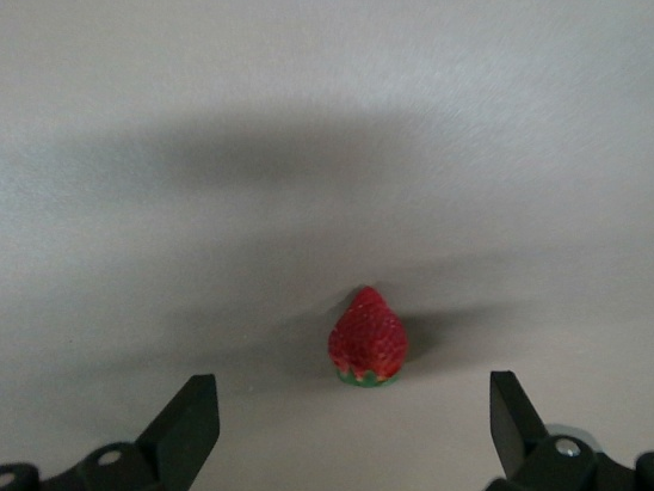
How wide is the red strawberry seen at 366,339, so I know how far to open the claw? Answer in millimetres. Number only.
30

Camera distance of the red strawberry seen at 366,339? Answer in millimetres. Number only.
180

